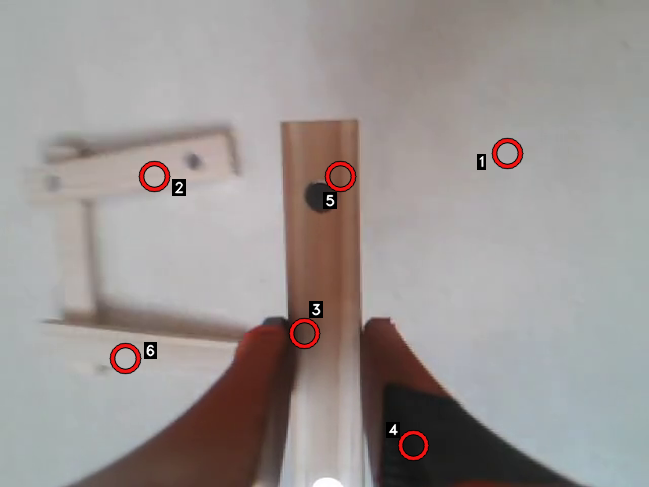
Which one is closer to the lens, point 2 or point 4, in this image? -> Point 4.
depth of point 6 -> 24.5 cm.
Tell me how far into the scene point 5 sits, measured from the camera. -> 10.3 cm.
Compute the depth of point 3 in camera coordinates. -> 10.7 cm.
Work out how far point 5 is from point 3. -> 3.4 cm.
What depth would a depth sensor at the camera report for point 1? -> 18.3 cm.
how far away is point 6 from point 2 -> 9.2 cm.
